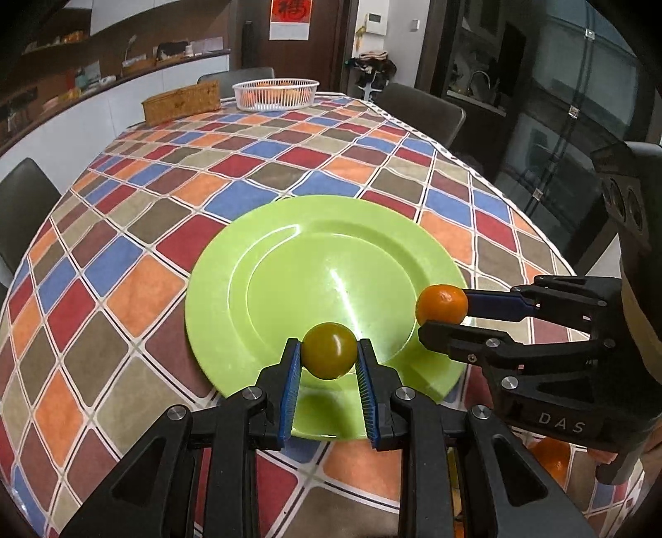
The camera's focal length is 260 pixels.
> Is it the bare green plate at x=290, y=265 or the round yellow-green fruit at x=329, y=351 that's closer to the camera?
It's the round yellow-green fruit.
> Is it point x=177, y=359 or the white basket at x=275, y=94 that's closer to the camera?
It's point x=177, y=359.
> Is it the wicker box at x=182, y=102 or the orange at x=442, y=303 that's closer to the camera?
It's the orange.
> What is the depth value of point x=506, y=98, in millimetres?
Close to 1758 millimetres.
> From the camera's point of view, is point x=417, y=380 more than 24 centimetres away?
no
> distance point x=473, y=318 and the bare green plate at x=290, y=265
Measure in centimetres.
I get 16.4 centimetres.
